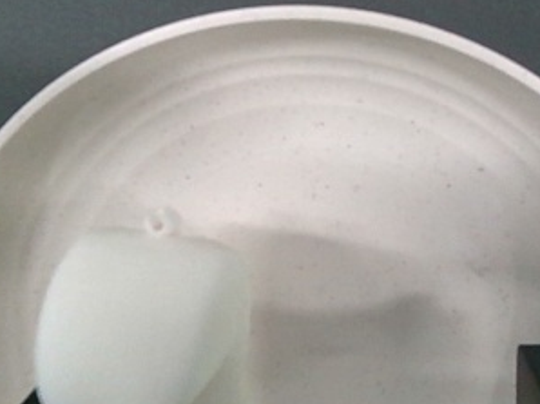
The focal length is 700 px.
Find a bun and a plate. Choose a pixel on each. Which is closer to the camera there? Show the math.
Bun: at (145, 381), depth: about 12.9 cm
Plate: at (372, 176), depth: about 18.3 cm
Comparison: 12.9 < 18.3
Closer: bun
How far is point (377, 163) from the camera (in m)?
0.182
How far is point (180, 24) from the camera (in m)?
0.161
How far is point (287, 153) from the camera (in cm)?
18.2
